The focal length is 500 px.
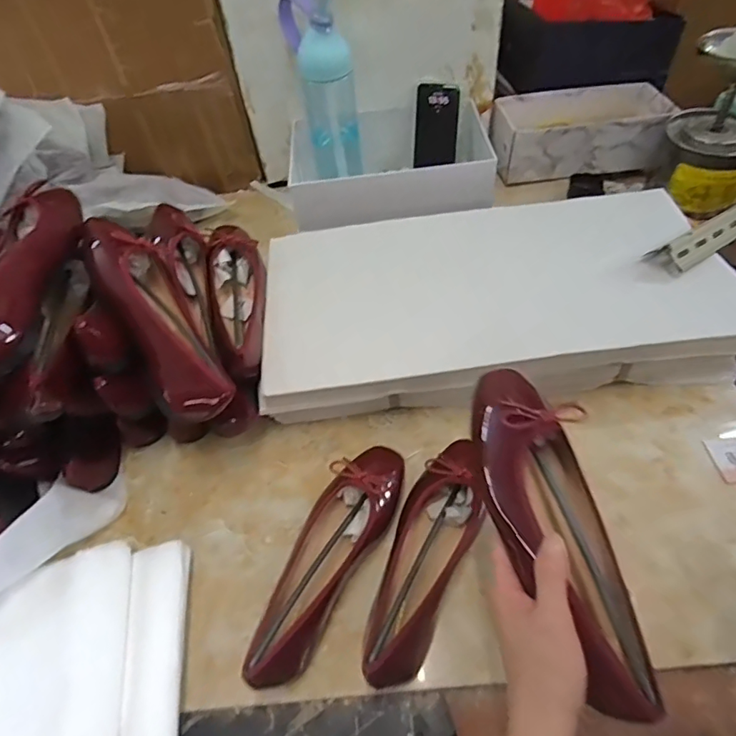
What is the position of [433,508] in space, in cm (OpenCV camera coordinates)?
(6.5, 14.0, 49.7)

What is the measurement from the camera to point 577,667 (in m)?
0.302

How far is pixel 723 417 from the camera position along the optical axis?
55.3cm

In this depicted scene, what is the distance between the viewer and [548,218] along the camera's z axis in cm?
68.5

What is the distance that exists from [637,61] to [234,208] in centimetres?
72.9

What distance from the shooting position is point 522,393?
402 mm

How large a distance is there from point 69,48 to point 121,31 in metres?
0.085

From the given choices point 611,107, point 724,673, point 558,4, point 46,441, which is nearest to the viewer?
point 724,673

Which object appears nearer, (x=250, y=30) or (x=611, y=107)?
(x=250, y=30)

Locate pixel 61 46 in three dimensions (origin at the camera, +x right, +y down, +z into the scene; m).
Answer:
(-0.456, -0.479, 0.741)

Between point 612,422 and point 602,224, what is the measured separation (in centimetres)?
26.7

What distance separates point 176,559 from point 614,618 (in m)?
0.379

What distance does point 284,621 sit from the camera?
42.2 centimetres

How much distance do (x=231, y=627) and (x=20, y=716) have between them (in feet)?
0.584

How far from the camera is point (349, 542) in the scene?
0.467 meters

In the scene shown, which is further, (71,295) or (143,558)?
(71,295)

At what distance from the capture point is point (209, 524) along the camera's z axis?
527 mm

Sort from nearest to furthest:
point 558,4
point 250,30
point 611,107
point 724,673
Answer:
point 724,673, point 250,30, point 558,4, point 611,107

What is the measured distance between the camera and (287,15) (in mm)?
687

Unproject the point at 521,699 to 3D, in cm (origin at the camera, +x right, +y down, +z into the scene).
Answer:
(9.6, 20.6, 31.0)

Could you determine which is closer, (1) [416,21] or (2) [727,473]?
(2) [727,473]

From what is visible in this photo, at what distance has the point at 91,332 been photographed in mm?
489

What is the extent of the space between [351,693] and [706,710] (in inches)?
11.29
